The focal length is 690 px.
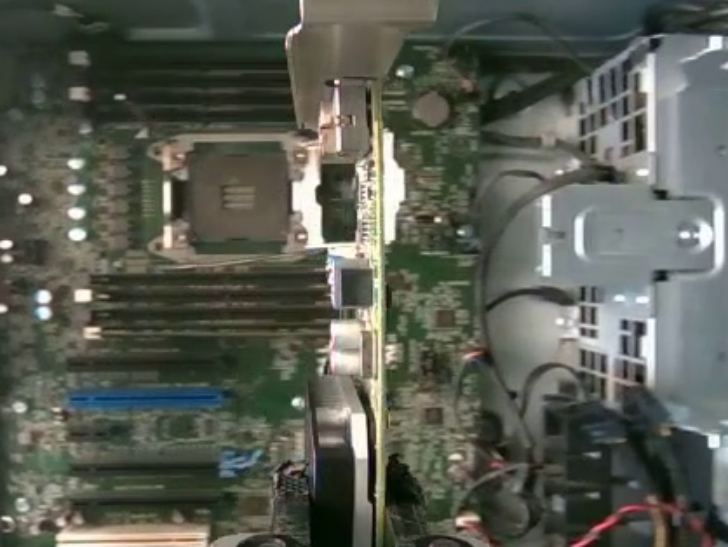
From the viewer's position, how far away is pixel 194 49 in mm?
396

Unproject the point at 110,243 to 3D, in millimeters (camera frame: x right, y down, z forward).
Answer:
(-147, -18, 387)

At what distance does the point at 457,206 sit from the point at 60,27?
0.245 meters

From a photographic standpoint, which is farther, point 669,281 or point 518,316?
point 518,316

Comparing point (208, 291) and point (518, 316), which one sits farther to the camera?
point (518, 316)

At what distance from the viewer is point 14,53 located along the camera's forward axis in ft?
1.263

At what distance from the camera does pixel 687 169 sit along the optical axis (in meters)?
0.344

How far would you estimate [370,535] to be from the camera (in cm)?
13.0

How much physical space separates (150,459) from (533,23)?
0.330 meters

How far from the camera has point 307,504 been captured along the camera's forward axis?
0.433 ft

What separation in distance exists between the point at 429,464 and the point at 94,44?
31.3 cm

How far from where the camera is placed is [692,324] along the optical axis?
1.127 feet

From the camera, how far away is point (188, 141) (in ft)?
1.298

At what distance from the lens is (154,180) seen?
393mm

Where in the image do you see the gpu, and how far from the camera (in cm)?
[340,476], 13.0 cm

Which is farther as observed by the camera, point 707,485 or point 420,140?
point 420,140

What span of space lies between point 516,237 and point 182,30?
0.231 meters

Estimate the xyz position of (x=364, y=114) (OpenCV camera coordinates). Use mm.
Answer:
(0, -34, 147)
